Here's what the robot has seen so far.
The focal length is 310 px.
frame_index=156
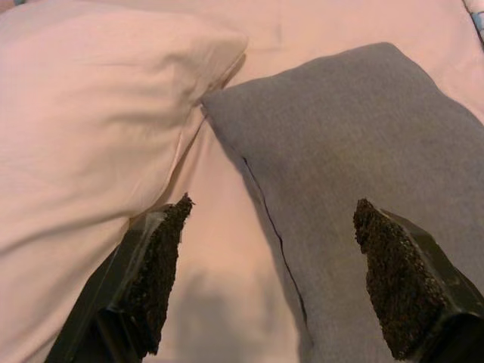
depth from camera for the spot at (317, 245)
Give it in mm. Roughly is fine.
About 275 millimetres from the camera.
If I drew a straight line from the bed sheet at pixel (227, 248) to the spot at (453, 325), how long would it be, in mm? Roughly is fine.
Best guess: 301 millimetres.
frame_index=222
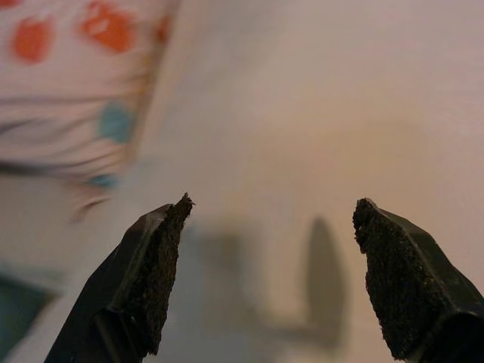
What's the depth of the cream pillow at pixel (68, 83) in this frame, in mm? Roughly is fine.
Somewhere near 362 millimetres.
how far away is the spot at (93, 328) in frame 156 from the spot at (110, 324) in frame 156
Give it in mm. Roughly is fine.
Straight line: 4 millimetres.
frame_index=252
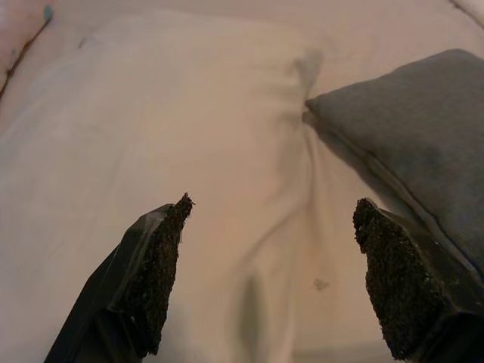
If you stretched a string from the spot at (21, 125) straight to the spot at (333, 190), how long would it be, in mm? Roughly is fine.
Around 356 millimetres, point to point.
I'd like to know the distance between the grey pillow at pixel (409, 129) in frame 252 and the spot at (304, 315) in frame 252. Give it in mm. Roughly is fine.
I'd say 240 millimetres.
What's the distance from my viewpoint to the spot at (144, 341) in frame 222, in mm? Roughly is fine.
Somewhere near 73 millimetres.
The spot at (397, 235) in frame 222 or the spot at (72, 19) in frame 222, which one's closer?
That's the spot at (397, 235) in frame 222.
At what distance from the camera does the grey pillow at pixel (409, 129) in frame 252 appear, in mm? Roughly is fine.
It's about 358 millimetres away.
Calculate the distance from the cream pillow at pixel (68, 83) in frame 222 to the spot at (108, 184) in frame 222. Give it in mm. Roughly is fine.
My estimate is 128 millimetres.
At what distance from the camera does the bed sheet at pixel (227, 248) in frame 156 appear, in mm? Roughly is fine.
I'd estimate 356 millimetres.
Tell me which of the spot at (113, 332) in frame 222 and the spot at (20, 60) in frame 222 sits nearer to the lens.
The spot at (113, 332) in frame 222 is in front.
